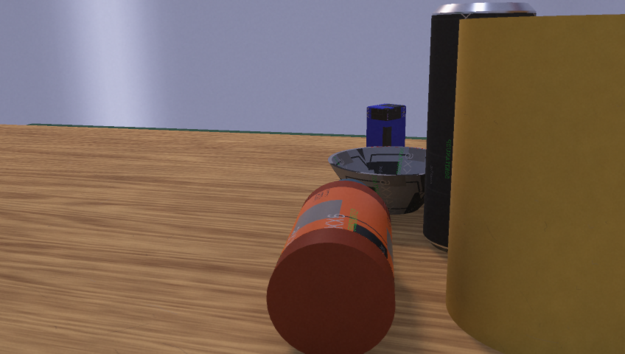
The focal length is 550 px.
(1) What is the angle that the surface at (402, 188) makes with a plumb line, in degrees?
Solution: 35
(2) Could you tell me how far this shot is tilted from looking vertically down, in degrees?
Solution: 75
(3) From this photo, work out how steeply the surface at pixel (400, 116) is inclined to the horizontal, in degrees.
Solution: 90
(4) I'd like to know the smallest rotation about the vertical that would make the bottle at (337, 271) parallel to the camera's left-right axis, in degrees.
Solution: 83
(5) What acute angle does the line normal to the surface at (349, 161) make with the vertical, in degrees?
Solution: 56
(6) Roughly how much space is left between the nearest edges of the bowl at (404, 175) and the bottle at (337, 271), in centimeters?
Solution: 2.9
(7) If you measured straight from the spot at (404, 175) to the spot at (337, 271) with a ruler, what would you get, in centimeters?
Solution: 15.3
